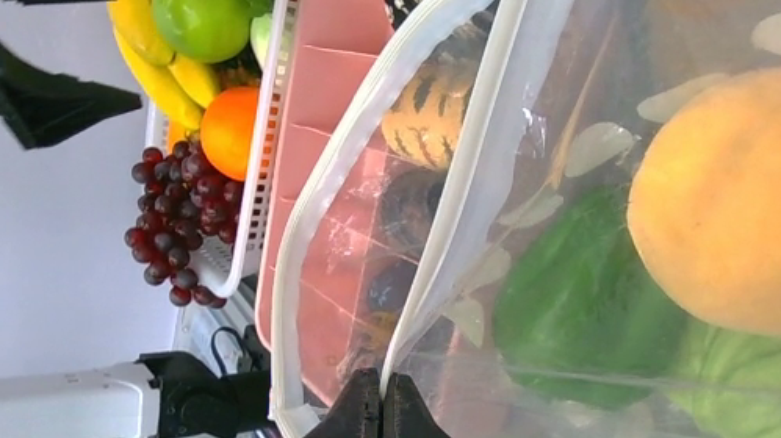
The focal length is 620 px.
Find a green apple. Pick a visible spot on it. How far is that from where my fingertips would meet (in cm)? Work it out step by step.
Where the fingertips would meet: at (385, 383), depth ≈ 14.9 cm
Green apple: at (201, 5), depth ≈ 45.2 cm
Forward = object depth - fingertip depth = 45.2 - 14.9 = 30.3 cm
Right of the fingertips ≈ -14.3 cm
Down from the fingertips ≈ -24.4 cm
Distance = sqrt(forward^2 + right^2 + down^2) = sqrt(30.3^2 + (-14.3)^2 + (-24.4)^2) = 41.4 cm
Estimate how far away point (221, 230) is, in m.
0.553
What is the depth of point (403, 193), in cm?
38.9
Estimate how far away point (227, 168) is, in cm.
50.3
